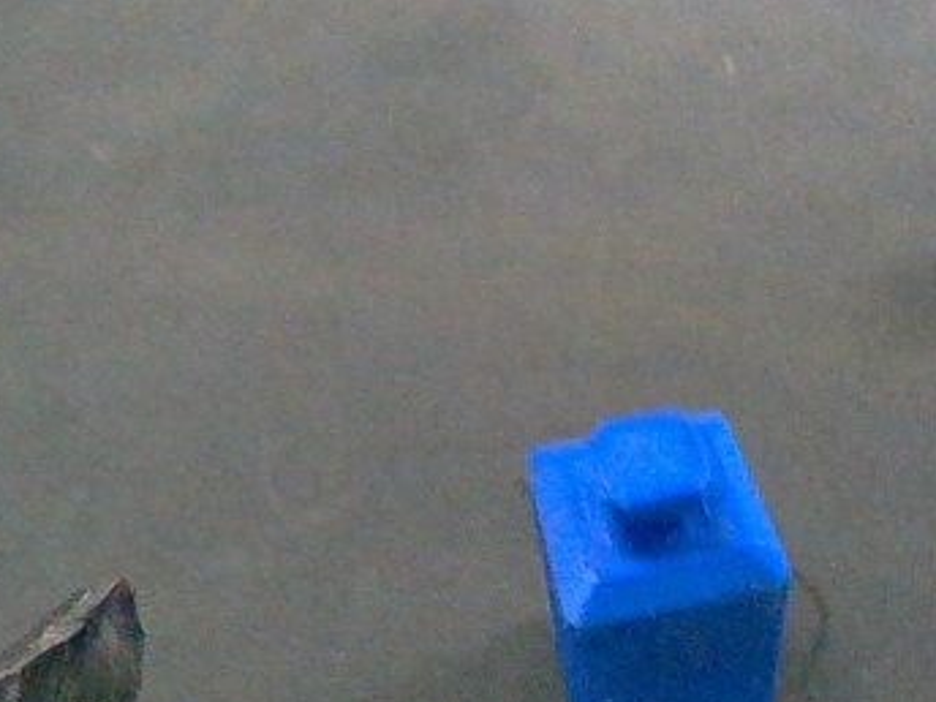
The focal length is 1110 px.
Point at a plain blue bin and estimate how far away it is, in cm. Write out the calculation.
Location: (667, 578)
Opposite edges: (551, 607), (786, 560)
Apparent size = √((786 − 551)² + (607 − 560)²) = 240 px
Real size ≈ 4.6 cm
Distance = focal length × real size / apparent size = 1110 × 4.6 / 240 = 21.3 cm
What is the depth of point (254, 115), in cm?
50.2
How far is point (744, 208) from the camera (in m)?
0.408
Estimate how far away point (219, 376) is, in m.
0.378
